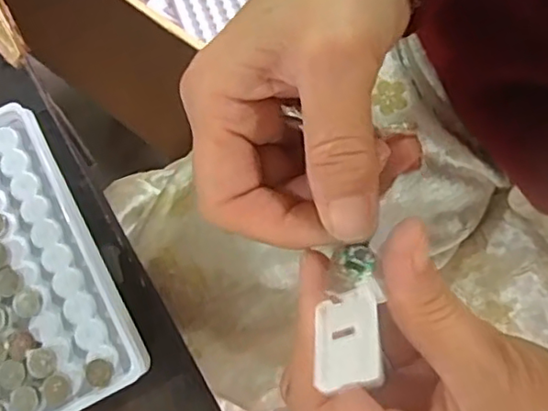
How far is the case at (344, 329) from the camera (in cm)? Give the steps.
Opposite edges: (358, 281), (364, 388)
True size: about 3.1 cm
Size in pixels = sqrt((364 - 358)^2 + (388 - 281)^2) = 107 px
Focal length: about 600 px
Depth = focal length * true size / size in pixels = 600 * 3.1 / 107 = 17.4 cm
